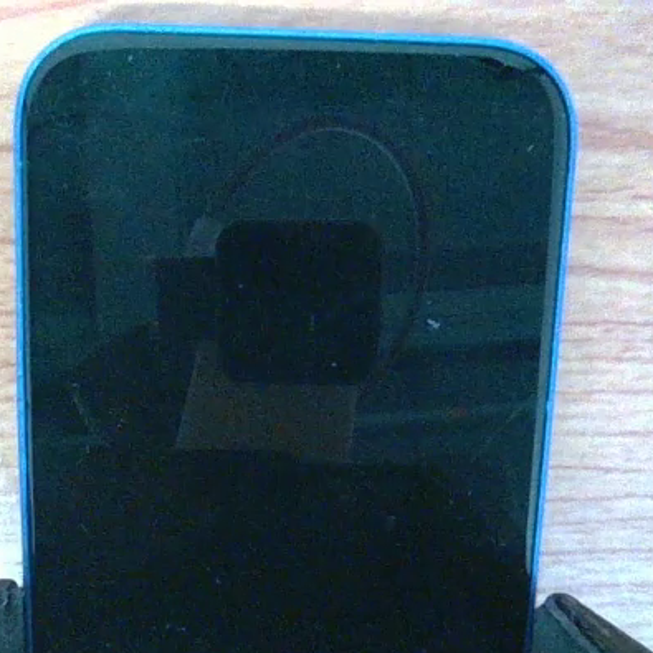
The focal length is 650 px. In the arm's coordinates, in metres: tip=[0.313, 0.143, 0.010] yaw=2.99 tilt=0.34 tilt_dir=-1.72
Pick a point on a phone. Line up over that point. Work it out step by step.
Phone: pixel (295, 235)
Going straight down, the gripper lands at: (283, 613)
Error right in the picture ≈ 0.002 m
Error up in the picture ≈ 0.054 m
Picture right, in the arm's axes = (cos(yaw), sin(yaw)) = (cos(2.99), sin(2.99)) = (-0.989, 0.151)
Picture up, in the arm's axes = (-sin(yaw), cos(yaw)) = (-0.151, -0.989)
Move = error right × picture right + error up × picture up = 0.002 × (-0.989, 0.151) + 0.054 × (-0.151, -0.989) = (-0.010, -0.053) m
Goal = tip + move = (0.313, 0.143) + (-0.010, -0.053) = (0.303, 0.090) m
Distance to move = √((-0.010)² + (-0.053)²) = 0.054 m
Lined up before the move (within 0.02 m)? 0.054 ≥ 0.02, so no
